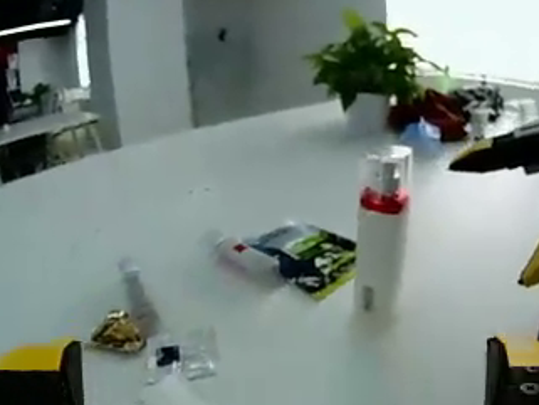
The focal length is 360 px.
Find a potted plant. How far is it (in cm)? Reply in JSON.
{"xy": [366, 68], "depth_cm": 93.0}
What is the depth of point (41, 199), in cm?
69.3
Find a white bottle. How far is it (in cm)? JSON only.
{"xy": [385, 172], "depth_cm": 27.2}
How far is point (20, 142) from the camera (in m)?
2.542
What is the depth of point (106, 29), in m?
2.300
